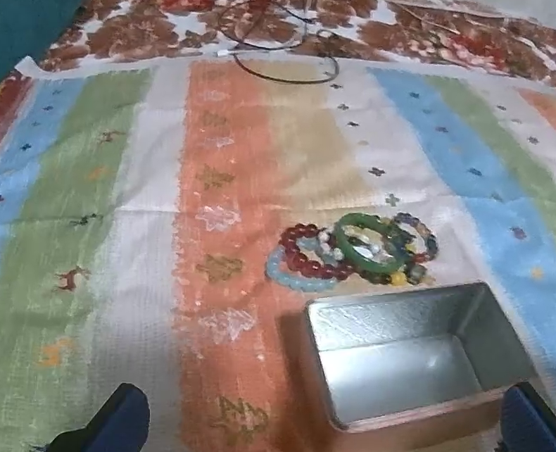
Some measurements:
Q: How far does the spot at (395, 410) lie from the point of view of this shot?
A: 27.9 cm.
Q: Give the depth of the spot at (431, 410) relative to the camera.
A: 21.9 cm.
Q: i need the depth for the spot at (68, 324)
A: 31.7 cm.
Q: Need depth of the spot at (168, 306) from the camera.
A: 33.6 cm.
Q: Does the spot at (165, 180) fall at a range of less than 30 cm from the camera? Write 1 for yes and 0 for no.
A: 0
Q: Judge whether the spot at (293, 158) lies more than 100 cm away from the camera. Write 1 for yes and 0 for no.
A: 0
